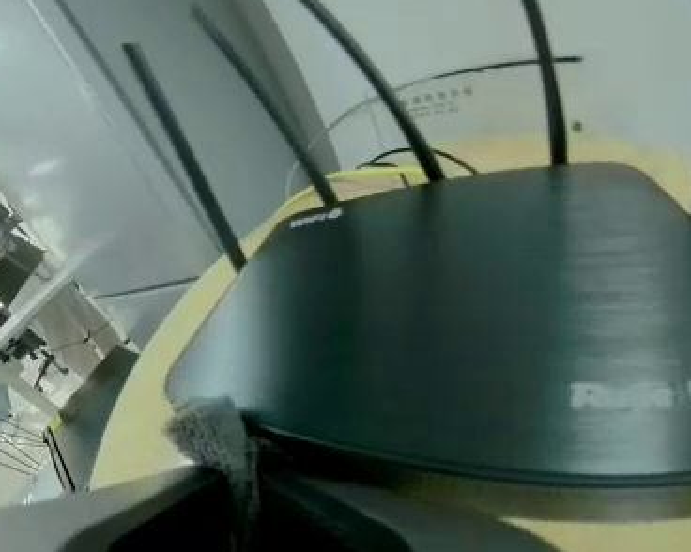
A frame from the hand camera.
depth to the router at (x=492, y=329): 9.7 cm.
